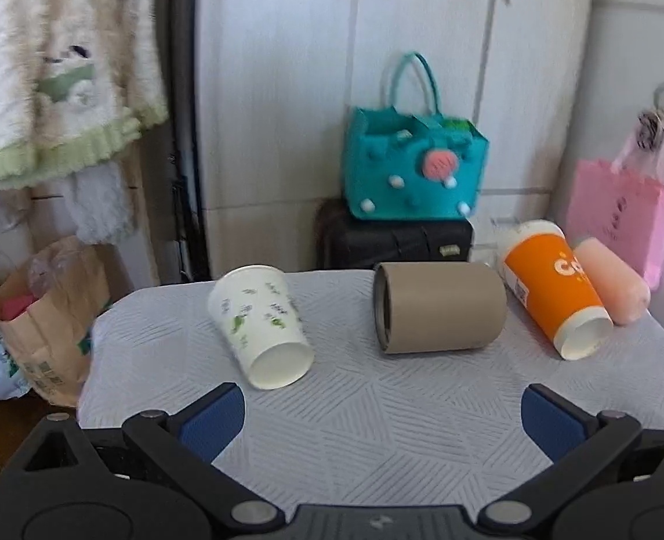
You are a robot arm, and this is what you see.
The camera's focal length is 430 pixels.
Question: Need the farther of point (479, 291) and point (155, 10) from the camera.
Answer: Point (155, 10).

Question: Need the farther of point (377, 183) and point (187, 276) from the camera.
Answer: Point (187, 276).

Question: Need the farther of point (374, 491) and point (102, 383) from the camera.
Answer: Point (102, 383).

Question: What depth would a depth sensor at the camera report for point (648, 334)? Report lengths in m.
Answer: Roughly 0.391 metres.

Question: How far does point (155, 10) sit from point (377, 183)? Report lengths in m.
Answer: Roughly 0.749 metres.

